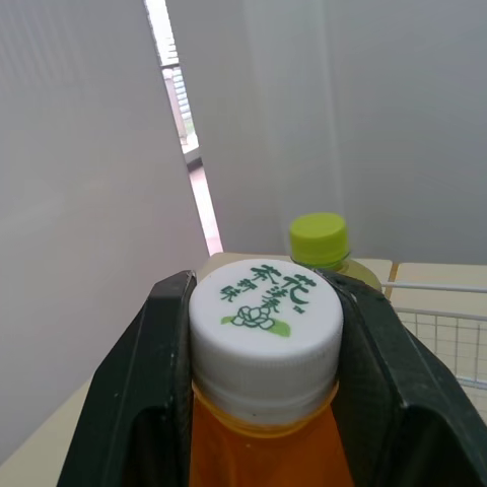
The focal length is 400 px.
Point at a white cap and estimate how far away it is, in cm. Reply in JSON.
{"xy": [265, 315], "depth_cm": 7.6}
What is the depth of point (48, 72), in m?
0.62
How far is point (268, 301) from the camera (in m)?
0.08
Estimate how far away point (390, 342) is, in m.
0.07
